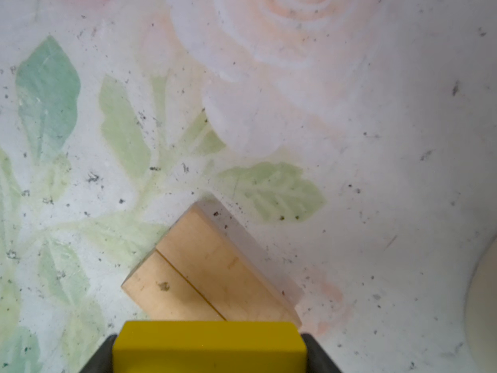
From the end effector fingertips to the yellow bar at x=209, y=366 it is 17 mm.
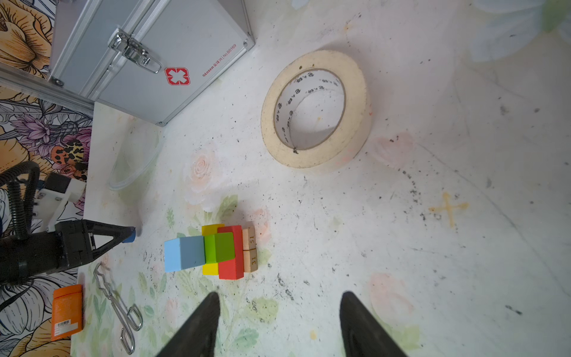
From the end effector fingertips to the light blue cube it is 148 mm.
